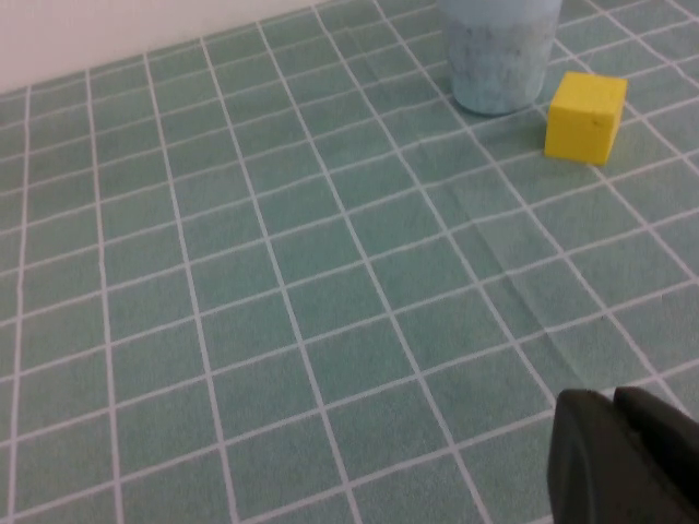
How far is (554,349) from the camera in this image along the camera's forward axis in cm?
30.9

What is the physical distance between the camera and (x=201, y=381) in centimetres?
32.2

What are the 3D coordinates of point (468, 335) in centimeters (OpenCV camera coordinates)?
(5.6, 3.2, 32.0)

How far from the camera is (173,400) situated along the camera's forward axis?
31.8 cm

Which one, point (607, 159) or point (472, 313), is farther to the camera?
point (607, 159)

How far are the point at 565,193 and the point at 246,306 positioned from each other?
188 millimetres

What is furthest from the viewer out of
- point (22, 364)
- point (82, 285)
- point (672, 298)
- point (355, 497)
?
point (82, 285)

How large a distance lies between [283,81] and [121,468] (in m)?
0.31

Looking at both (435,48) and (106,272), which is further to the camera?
(435,48)

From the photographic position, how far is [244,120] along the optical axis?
46.9cm

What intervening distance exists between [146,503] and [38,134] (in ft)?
1.05

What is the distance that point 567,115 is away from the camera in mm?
371

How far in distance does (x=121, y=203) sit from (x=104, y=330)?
0.10 meters

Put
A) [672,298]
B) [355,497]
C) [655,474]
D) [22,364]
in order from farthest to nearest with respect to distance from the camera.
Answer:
1. [22,364]
2. [672,298]
3. [355,497]
4. [655,474]

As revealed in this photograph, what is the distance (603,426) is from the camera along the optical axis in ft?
0.32

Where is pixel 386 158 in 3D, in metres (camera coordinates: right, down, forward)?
(0.022, -0.070, 0.418)

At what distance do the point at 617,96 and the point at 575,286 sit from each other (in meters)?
0.12

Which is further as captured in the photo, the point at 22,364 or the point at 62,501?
the point at 22,364

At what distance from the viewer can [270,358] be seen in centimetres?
32.6

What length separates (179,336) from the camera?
1.126 feet

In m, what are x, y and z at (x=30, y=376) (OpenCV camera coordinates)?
(-0.163, 0.054, 0.339)

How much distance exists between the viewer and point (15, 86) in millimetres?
542

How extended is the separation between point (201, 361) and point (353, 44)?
298 mm
